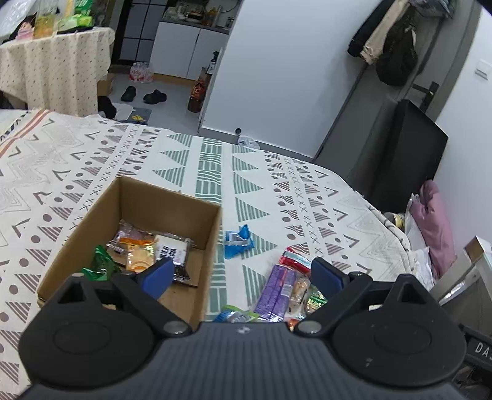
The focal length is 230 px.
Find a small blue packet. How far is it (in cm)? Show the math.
Location: (238, 242)
Endpoints: (224, 246), (250, 236)
Apparent span = sqrt((250 - 224)**2 + (246 - 236)**2) = 28 px
True span ~ 4.5 cm
Depth = focal length * true span / apparent span = 230 * 4.5 / 28 = 37.0 cm
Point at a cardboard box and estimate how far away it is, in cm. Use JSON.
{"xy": [154, 209], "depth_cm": 30.6}
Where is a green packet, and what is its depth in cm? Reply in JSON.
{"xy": [103, 267], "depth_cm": 23.4}
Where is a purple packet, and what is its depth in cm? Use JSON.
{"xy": [274, 285], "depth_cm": 32.2}
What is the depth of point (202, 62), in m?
2.206
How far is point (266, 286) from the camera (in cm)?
31.9
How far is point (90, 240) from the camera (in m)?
0.229
